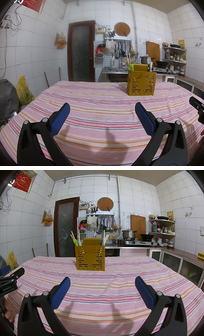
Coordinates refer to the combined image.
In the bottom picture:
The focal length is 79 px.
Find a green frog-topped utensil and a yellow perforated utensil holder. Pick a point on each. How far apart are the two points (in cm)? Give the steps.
Green frog-topped utensil: at (75, 242), depth ≈ 37.4 cm
Yellow perforated utensil holder: at (90, 257), depth ≈ 39.3 cm
Offset across the image ≈ 10.5 cm
Depth offset = 39.3 − 37.4 = 1.9 cm
Straight-line distance = √(offset across the image² + depth offset²) = √(10.5² + 1.9²) = 10.7 cm
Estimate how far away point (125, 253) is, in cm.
124.5
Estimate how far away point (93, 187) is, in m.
1.41
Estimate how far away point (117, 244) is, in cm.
136.6
